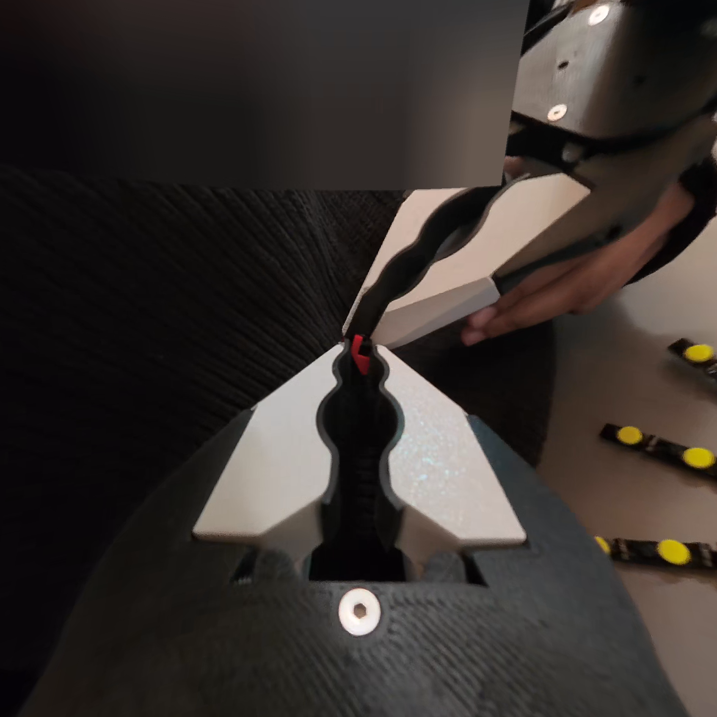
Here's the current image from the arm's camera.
**Under 34 cm from the camera, pixel (x=426, y=355)?**
yep

**how about pixel (x=154, y=338), is it farther than 8 cm from the camera**
yep

**depth from camera for pixel (x=629, y=402)
(in cm)**
16.8 cm

